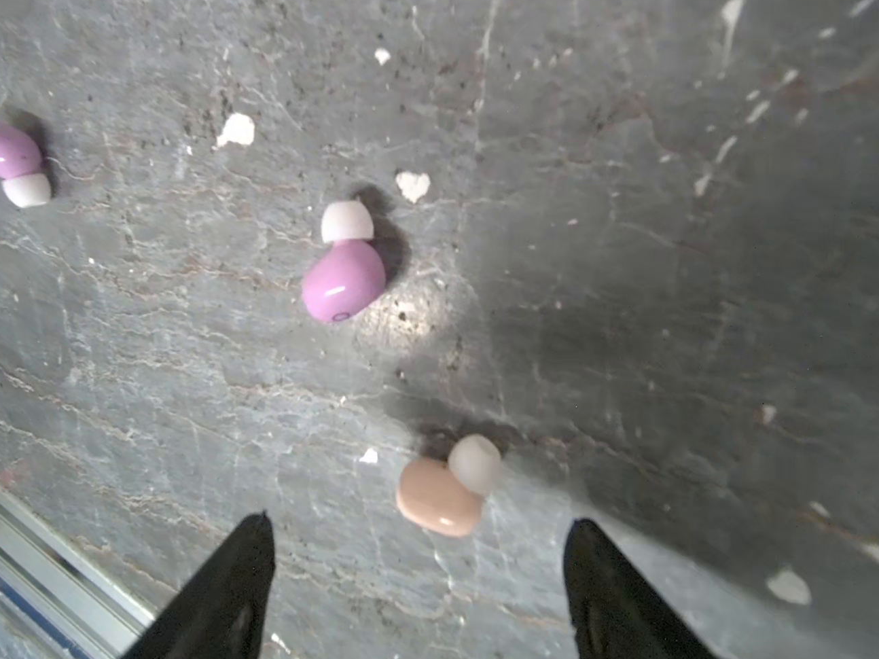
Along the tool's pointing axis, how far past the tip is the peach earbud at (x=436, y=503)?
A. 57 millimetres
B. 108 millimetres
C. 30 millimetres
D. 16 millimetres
D
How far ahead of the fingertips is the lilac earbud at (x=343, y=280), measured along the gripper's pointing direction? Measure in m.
0.030 metres
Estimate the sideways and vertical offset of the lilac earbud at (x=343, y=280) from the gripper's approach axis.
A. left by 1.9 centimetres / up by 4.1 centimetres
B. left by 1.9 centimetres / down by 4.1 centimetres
A
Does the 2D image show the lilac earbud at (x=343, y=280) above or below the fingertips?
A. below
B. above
B
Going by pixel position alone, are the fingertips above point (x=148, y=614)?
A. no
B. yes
B
